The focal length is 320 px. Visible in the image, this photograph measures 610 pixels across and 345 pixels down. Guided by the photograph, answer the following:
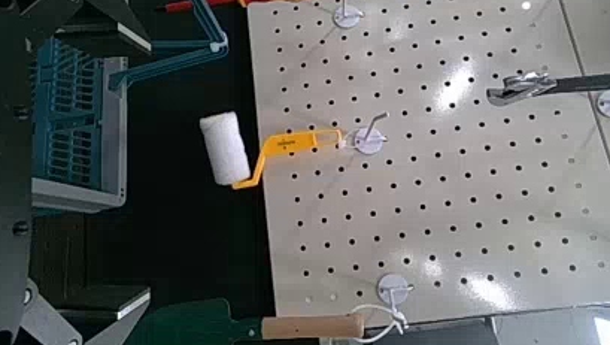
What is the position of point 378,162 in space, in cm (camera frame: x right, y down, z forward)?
(8.8, -1.2, 38.8)

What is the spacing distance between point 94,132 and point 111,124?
1.8 centimetres

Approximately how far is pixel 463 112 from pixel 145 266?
440mm

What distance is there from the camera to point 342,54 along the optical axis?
0.419 meters

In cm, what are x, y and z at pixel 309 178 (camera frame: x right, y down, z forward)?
(0.6, 0.7, 39.5)

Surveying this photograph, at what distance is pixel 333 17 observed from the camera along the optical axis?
0.431 metres

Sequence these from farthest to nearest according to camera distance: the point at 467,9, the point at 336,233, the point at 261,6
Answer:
the point at 261,6
the point at 467,9
the point at 336,233

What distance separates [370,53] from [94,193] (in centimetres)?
34.4

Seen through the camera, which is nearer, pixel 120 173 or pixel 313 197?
pixel 120 173

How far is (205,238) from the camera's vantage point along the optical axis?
1.347 ft

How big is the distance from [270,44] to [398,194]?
26.1cm

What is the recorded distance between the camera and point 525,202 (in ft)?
1.181

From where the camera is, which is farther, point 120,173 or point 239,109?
point 239,109

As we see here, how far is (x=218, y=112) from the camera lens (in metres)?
0.442

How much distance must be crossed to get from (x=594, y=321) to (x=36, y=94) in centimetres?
62.4

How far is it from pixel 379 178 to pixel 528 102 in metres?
0.200

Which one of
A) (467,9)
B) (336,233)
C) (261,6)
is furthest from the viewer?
(261,6)

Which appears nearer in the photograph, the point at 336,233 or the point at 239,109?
the point at 336,233

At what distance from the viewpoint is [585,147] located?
36.3 cm

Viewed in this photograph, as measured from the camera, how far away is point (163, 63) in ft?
1.042

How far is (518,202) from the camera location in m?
0.361

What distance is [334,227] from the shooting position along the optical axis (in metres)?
0.380

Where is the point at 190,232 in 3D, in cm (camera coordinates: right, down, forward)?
(-14.7, 7.7, 41.5)
